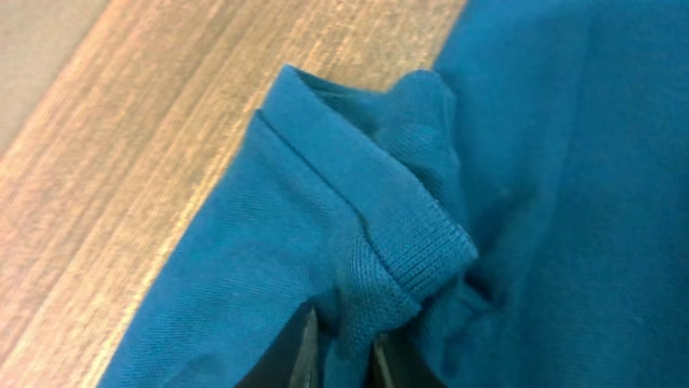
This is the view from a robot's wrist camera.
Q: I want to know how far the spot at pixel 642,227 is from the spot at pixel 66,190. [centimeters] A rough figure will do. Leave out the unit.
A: 23
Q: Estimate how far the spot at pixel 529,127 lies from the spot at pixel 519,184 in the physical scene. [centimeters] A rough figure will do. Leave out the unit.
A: 2
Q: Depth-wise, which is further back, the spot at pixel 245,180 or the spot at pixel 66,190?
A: spot at pixel 66,190
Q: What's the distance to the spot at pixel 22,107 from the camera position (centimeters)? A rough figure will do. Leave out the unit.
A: 20
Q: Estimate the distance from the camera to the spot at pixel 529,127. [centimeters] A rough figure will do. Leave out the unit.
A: 11
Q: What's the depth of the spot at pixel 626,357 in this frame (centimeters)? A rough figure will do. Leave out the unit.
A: 8
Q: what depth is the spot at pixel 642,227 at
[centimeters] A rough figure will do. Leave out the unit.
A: 9
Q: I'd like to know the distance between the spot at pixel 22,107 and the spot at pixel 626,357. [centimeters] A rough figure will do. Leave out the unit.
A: 30
